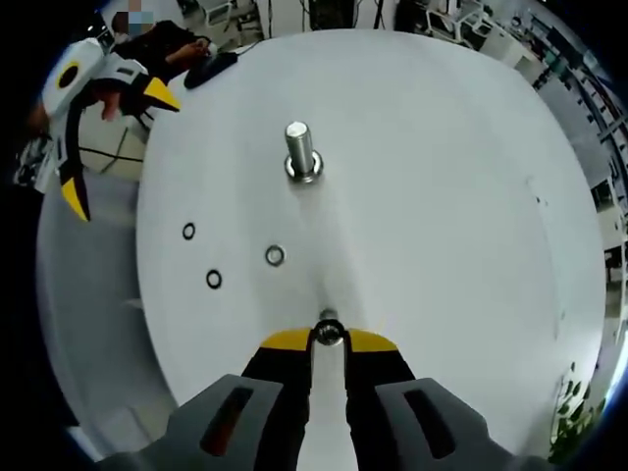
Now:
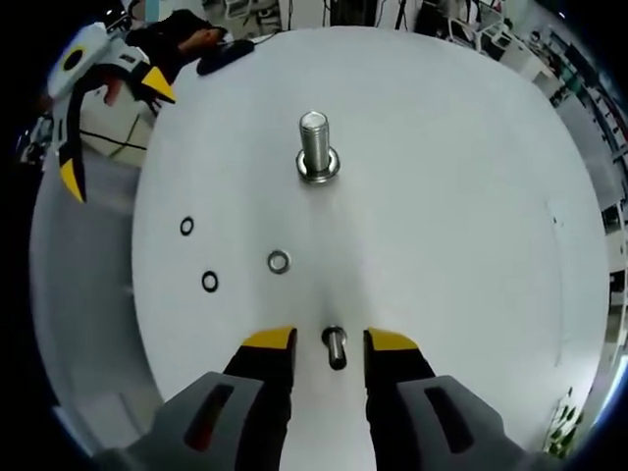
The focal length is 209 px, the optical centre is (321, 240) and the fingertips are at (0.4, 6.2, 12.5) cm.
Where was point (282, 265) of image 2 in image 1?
[278, 258]
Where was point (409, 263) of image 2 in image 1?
[393, 252]
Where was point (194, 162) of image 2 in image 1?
[192, 171]
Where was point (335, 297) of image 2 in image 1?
[328, 287]
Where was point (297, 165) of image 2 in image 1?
[286, 168]
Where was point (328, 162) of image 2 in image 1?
[312, 164]
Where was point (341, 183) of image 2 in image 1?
[327, 181]
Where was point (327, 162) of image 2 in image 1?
[312, 164]
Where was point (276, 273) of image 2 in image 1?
[273, 266]
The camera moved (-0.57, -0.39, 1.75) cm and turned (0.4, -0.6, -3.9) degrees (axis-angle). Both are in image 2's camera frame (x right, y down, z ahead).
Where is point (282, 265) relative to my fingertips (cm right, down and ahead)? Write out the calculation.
Match in image 1: (278, 258)
Lens distortion: small
Without the rotation = (278, 258) rotated by (-0.4, 0.6, 3.9) degrees = (279, 257)
Shift in y = 257 - 265 = -8 px, too small to triangulate
Estimated depth ~ 16.3 cm
Right of the camera = (x - centre x) * depth / focal length = (282 - 321) * 16.3 / 209 = -3.0 cm
Down from the camera = (y - centre y) * depth / focal length = (265 - 240) * 16.3 / 209 = 1.9 cm
Offset = (right, down, depth) - fingertips = (-3.0, 1.9, 16.3) - (0.4, 6.2, 12.5) = (-3.4, -4.3, 3.8) cm
Between the fingers? no
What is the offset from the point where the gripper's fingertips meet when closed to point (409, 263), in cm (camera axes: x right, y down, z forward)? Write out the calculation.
Match in image 1: (393, 252)
Lens distortion: too large to triangulate
Estimated depth ~ 16.1 cm
Right of the camera ~ 7.3 cm
Down from the camera ~ 1.9 cm
Offset = (right, down, depth) - fingertips = (7.3, 1.9, 16.1) - (0.4, 6.2, 12.5) = (6.9, -4.3, 3.6) cm
Between the fingers? no
